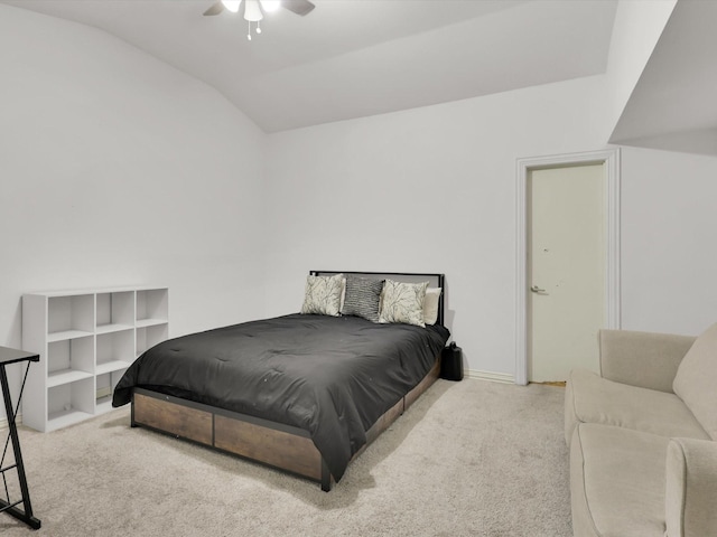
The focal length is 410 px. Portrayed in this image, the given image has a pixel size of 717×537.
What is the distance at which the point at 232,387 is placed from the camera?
90.3 inches

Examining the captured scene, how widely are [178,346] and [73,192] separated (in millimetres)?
1612

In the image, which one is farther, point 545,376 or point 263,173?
point 263,173

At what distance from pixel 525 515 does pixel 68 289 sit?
3408 millimetres

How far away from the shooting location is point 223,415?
233 centimetres

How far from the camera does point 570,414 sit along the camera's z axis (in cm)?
205

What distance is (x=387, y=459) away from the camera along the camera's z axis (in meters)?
2.35

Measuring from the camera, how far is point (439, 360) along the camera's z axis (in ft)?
12.7

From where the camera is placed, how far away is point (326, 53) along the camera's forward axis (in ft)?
12.3

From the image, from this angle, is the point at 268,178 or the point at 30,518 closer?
the point at 30,518

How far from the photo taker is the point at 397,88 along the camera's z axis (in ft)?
13.2

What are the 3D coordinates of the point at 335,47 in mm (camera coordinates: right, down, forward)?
(-204, -1961, 3631)

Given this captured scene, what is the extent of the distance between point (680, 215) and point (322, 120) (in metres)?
3.54

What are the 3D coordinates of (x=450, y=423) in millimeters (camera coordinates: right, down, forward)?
(647, 1086, 2869)

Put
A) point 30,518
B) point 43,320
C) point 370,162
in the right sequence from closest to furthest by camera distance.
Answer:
point 30,518, point 43,320, point 370,162

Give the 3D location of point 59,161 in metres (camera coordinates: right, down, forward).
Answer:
(-2.27, -0.81, 3.12)

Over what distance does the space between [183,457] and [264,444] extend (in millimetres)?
548

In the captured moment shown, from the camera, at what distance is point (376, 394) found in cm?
242

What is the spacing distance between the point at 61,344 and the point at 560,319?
417 centimetres

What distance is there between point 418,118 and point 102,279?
10.8 ft

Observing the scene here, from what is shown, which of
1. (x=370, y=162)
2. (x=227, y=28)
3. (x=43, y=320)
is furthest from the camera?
(x=370, y=162)

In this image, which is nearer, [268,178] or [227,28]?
[227,28]

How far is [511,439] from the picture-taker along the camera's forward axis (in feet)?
8.55
